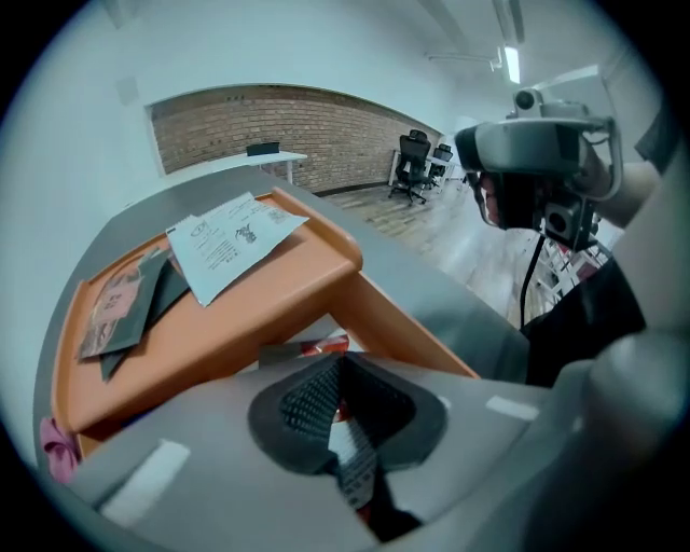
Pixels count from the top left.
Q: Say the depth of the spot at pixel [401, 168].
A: Roughly 2.0 m from the viewpoint.
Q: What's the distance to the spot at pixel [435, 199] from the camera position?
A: About 2.6 m.
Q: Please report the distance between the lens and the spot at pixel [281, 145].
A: I'd estimate 1.4 m.
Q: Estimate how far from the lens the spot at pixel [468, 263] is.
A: Close to 1.4 m.
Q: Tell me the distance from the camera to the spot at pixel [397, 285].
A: Close to 0.2 m.
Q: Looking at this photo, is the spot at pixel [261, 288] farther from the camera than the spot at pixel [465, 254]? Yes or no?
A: No.
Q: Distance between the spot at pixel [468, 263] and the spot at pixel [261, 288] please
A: The distance is about 1.9 m.
